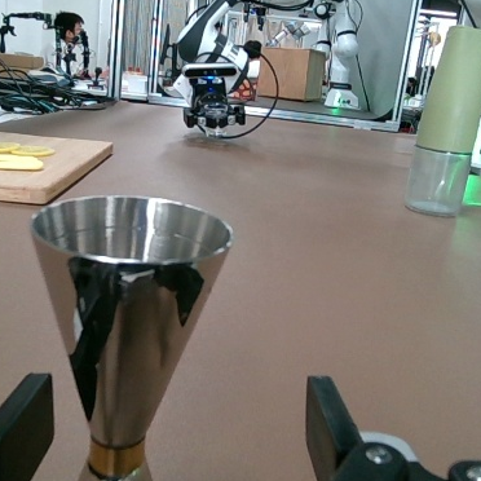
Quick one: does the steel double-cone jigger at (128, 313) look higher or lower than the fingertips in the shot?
Higher.
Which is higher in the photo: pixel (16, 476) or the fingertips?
The fingertips.
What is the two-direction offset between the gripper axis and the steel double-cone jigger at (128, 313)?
0.6 cm left / 4.5 cm up.
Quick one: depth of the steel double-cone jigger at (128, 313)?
About 10.0 cm.
